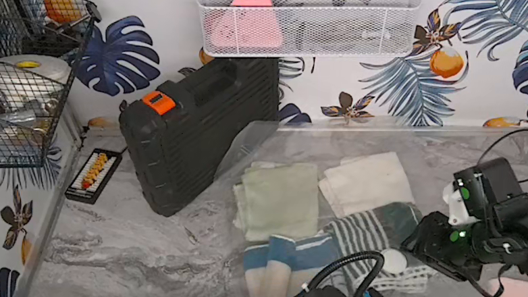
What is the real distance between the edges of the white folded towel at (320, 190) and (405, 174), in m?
0.193
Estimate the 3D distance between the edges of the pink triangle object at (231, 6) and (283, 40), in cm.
12.4
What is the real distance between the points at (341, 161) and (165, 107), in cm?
43.3
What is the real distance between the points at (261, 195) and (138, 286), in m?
0.309
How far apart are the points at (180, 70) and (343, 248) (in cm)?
54.6
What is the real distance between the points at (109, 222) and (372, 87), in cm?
66.3
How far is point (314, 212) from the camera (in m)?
1.044
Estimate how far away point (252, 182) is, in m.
1.104
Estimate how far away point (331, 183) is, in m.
1.111
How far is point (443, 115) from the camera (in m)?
1.259
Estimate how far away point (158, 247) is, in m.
1.032
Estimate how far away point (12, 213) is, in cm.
101.3
